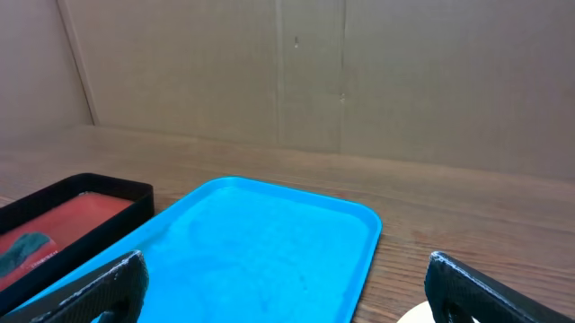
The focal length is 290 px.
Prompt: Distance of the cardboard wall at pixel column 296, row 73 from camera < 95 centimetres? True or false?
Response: true

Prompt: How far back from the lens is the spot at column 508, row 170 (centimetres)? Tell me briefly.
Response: 49.9 centimetres, roughly.

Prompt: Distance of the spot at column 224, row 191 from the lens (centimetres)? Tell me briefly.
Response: 51.4 centimetres from the camera.

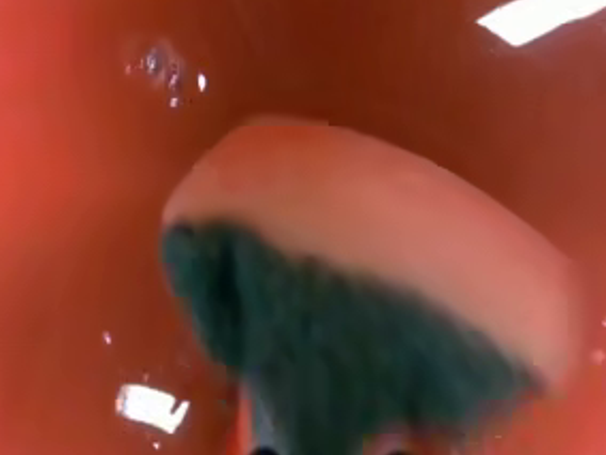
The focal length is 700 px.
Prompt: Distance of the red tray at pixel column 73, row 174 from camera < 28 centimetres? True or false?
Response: true

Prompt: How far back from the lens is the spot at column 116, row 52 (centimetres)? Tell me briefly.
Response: 12.8 centimetres, roughly.

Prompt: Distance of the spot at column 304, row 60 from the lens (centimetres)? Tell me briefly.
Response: 12.4 centimetres from the camera.

